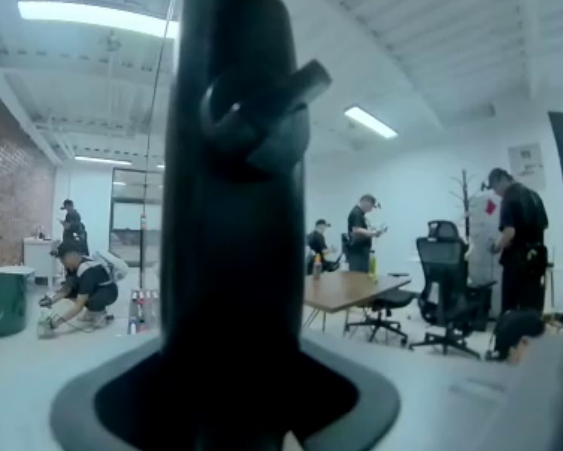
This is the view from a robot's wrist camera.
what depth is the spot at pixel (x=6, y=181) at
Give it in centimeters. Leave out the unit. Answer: 119.7
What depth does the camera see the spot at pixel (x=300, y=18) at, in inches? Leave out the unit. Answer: 55.1
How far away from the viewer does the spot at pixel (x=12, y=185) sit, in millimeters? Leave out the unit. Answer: 1334
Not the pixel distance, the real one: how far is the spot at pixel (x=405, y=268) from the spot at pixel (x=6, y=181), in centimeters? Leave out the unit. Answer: 516.4
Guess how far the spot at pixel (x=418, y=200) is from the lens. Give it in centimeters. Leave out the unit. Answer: 321.1
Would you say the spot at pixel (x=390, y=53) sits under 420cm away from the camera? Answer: Yes.
